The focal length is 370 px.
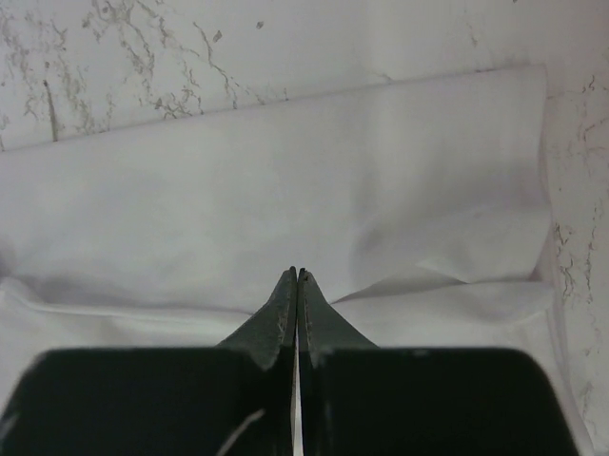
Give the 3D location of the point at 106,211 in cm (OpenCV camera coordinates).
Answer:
(-12.9, -1.2, 24.3)

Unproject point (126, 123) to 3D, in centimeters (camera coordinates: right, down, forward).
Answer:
(-11.4, -6.8, 23.8)

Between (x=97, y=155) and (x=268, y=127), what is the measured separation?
117 millimetres

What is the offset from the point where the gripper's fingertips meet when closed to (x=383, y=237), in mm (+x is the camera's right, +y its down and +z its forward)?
(48, -16, 64)

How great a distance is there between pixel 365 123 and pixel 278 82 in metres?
0.06

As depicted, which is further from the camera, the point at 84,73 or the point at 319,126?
the point at 84,73

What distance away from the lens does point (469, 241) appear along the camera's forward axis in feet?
0.67

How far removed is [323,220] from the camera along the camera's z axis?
0.716 feet

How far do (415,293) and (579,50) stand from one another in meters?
0.15

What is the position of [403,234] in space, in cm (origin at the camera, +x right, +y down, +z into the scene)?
(5.7, 0.3, 21.1)

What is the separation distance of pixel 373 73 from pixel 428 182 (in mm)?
69

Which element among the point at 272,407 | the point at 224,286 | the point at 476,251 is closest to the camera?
the point at 272,407

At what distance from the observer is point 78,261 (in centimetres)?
24.8

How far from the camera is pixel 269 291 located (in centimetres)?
22.6

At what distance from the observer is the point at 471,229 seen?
0.20 meters

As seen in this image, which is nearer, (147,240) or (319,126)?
(319,126)

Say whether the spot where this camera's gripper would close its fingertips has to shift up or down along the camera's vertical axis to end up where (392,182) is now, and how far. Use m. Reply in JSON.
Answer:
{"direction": "up", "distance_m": 0.047}

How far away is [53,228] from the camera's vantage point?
0.25 m

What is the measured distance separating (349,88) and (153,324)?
0.625ft

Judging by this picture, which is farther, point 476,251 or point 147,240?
point 147,240

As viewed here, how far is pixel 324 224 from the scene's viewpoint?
0.22m

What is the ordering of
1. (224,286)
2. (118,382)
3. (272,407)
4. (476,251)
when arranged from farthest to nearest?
(224,286)
(476,251)
(272,407)
(118,382)

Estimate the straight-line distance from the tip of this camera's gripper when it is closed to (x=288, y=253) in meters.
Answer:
0.07

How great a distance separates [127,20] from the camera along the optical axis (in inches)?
9.24

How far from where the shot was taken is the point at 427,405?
31 millimetres

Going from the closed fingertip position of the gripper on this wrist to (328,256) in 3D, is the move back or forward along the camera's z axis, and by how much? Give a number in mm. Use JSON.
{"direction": "forward", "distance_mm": 70}

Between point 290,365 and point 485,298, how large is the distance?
0.18m
